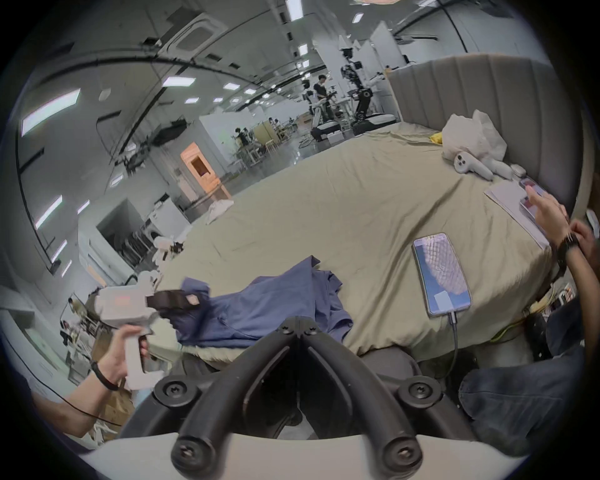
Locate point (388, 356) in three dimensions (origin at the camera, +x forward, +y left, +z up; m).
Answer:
(0.192, -0.123, -0.162)

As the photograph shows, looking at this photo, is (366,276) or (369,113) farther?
(369,113)

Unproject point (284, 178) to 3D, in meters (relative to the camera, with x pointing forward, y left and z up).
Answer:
(0.967, 0.087, 0.352)

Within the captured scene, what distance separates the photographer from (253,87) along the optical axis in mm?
5183

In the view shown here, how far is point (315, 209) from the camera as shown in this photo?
54.5 cm

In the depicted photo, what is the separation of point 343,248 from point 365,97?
9.023 ft

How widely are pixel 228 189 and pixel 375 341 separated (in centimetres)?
538.7

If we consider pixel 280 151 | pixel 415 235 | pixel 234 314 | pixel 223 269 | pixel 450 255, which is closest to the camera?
pixel 450 255

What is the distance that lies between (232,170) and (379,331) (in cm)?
730.8

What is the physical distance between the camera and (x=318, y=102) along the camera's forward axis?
3.133m

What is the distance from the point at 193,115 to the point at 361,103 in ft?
22.782

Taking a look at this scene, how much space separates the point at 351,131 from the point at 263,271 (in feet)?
12.510

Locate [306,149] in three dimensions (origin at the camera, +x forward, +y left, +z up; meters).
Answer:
(3.887, -0.151, 2.177)

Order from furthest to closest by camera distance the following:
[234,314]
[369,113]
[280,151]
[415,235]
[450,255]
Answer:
1. [280,151]
2. [369,113]
3. [234,314]
4. [415,235]
5. [450,255]

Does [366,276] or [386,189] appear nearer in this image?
[366,276]

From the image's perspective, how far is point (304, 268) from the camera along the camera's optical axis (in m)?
0.330

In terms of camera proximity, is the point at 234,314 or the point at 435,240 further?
the point at 234,314

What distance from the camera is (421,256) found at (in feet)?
0.856

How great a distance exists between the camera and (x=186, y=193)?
21.702 feet

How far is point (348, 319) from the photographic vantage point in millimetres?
246

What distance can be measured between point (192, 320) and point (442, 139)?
0.879m

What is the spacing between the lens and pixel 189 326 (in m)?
0.304

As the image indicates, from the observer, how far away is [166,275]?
32.49 inches
